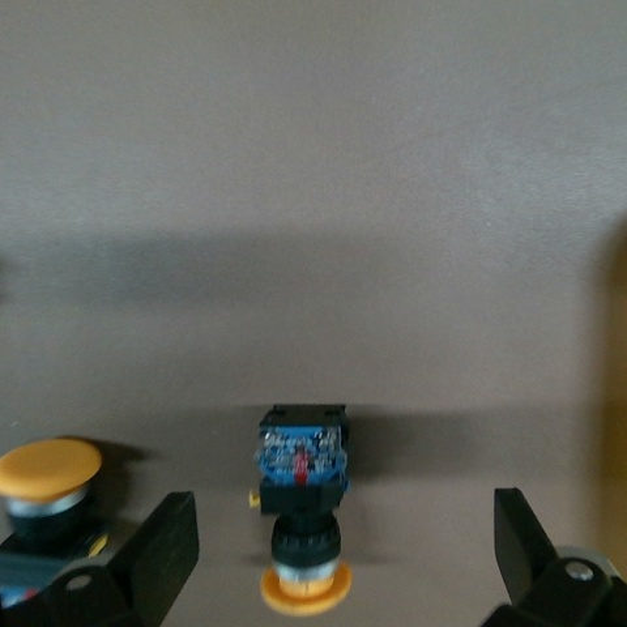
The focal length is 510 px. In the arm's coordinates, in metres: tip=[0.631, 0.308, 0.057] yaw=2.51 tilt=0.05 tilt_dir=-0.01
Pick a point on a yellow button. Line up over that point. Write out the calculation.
Yellow button: pixel (41, 470)
Spot straight below the gripper: (359, 428)
Gap right in the image ≈ -0.129 m
Gap up in the image ≈ -0.009 m
Image right, in the arm's axes = (cos(yaw), sin(yaw)) = (cos(2.51), sin(2.51)) = (-0.807, 0.590)
Image up, in the arm's axes = (-sin(yaw), cos(yaw)) = (-0.590, -0.807)
Move = gap right × image right + gap up × image up = -0.129 × (-0.807, 0.590) + (-0.009) × (-0.590, -0.807) = (0.109, -0.069) m
Goal = tip + move = (0.631, 0.308) + (0.109, -0.069) = (0.740, 0.239) m
Distance to move = √(0.109² + (-0.069)²) = 0.129 m
Lined up to begin with (within 0.02 m)? 0.129 ≥ 0.02, so no
